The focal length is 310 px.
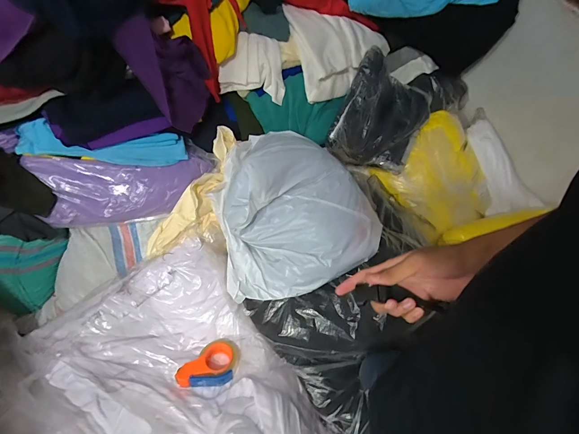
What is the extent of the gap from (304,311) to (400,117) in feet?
2.550

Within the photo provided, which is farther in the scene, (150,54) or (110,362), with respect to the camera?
(110,362)

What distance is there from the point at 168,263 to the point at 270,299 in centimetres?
32.6

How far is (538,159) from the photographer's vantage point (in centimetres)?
111.8

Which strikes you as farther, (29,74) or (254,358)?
(254,358)

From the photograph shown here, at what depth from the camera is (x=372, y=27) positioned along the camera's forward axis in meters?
0.986

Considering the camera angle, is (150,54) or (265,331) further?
(265,331)

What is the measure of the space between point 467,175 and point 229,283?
0.952 metres

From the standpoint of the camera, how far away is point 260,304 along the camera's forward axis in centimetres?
93.3

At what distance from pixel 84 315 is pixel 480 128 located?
1.485 m

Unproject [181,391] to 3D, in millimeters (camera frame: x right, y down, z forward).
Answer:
(-291, 471, 834)

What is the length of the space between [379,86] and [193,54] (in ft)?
2.015

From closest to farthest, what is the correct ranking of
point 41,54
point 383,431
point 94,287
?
point 383,431
point 41,54
point 94,287

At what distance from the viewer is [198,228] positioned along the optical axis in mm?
970

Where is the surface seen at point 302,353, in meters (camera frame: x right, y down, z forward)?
(0.038, 0.391, 0.887)

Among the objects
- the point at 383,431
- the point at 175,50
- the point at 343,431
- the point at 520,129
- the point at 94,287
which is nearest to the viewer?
the point at 383,431

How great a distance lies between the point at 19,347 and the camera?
0.860 m

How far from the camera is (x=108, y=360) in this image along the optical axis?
0.854 metres

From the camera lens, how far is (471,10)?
898 mm

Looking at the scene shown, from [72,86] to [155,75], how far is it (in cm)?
18.1

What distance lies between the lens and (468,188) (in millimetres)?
1151

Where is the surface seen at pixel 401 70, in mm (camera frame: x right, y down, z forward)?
(412, -537, 1134)

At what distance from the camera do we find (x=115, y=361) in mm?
860
